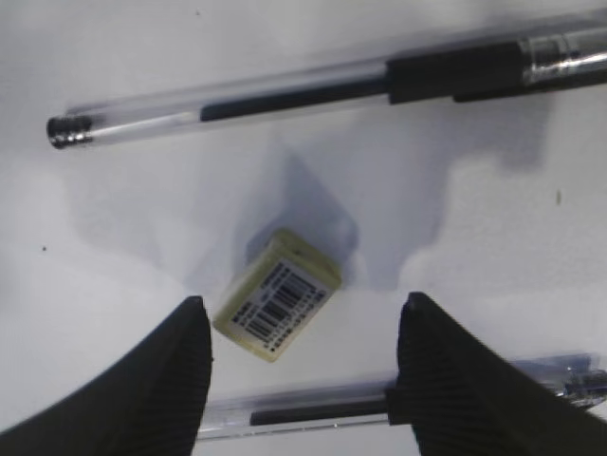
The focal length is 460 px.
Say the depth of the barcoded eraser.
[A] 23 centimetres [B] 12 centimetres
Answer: B
